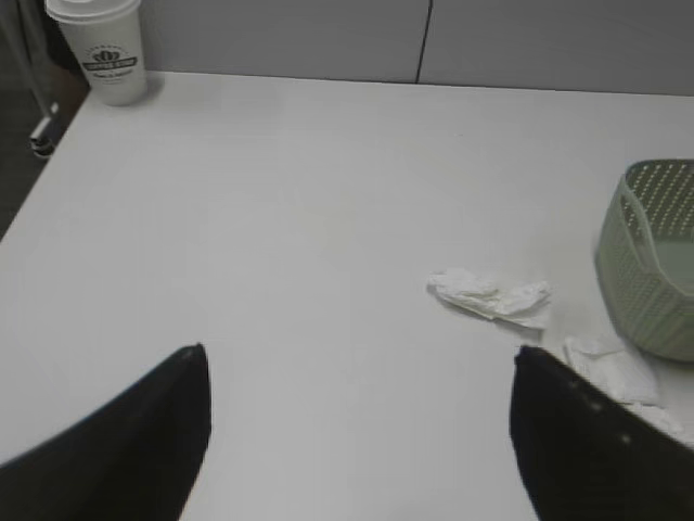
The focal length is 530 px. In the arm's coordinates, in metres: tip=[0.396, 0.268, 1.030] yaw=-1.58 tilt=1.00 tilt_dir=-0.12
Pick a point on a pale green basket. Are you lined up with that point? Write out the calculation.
Pale green basket: at (644, 261)
Going straight down, the gripper lands: below the image
Gap right in the image ≈ 0.250 m
Gap up in the image ≈ 0.185 m
Image right, in the arm's axes = (cos(yaw), sin(yaw)) = (cos(-1.58), sin(-1.58)) = (-0.009, -1.000)
Image up, in the arm's axes = (-sin(yaw), cos(yaw)) = (1.000, -0.009)
Move = gap right × image right + gap up × image up = 0.250 × (-0.009, -1.000) + 0.185 × (1.000, -0.009) = (0.183, -0.252) m
New position = tip + move = (0.396, 0.268) + (0.183, -0.252) = (0.579, 0.016) m
Distance to move = √(0.183² + (-0.252)²) = 0.311 m
Lined up (within 0.02 m)? 0.311 ≥ 0.02, so no
